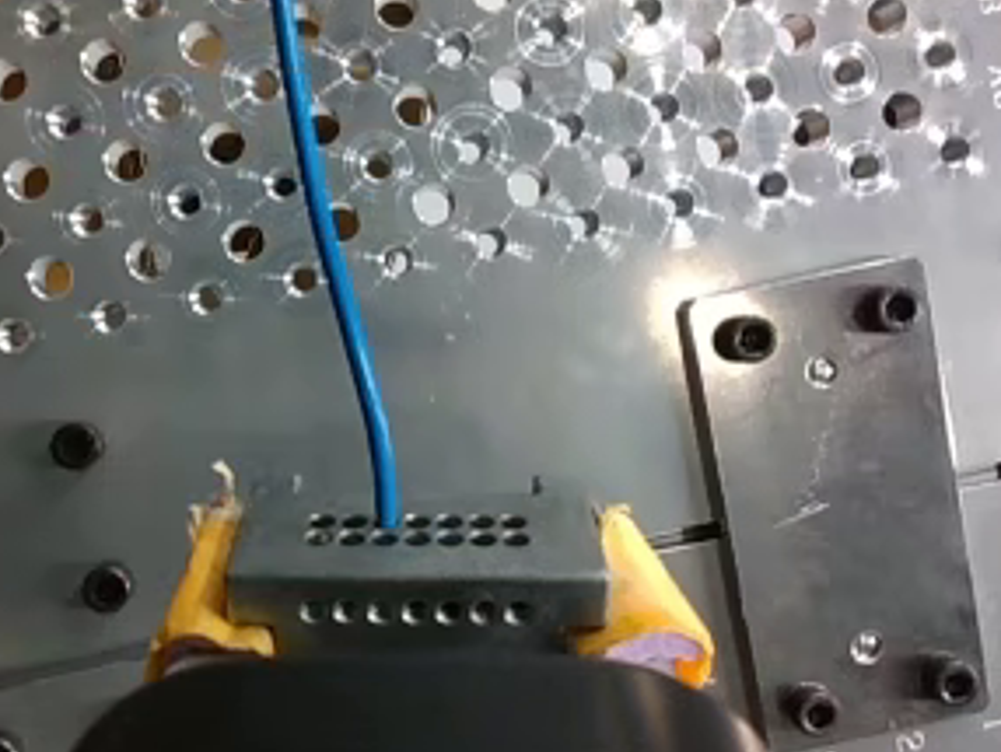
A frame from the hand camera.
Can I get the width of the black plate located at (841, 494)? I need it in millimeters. ~50 mm
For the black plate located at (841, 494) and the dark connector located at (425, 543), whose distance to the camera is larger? The black plate
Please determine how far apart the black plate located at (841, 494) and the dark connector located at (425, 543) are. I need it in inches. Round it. ~6 in
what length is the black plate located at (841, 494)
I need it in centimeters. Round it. ~10 cm
